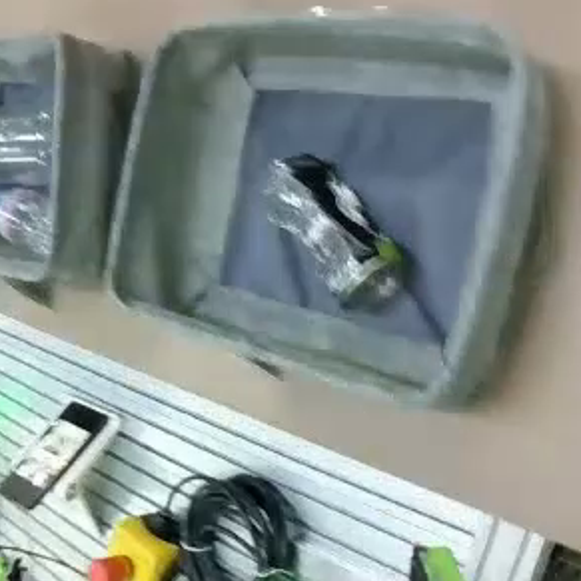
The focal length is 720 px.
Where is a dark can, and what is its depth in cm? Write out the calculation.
Position in the image: (334, 230)
Opposite edges: (277, 160), (391, 299)
Apparent size = √((391 - 277)² + (299 - 160)²) = 180 px
Actual size ≈ 12.1 cm
Depth = focal length × actual size / apparent size = 720 × 12.1 / 180 = 48.4 cm
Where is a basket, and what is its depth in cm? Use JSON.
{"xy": [166, 170], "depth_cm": 55.3}
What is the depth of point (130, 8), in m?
0.650
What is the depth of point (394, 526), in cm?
62.4
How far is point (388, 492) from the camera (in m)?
0.630
